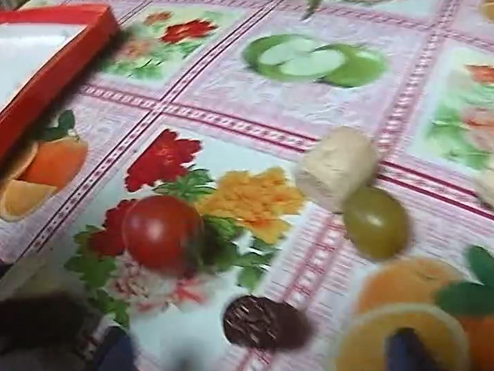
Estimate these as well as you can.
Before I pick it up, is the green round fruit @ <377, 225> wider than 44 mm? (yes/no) No.
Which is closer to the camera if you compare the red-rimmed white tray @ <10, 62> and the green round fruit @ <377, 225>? The green round fruit.
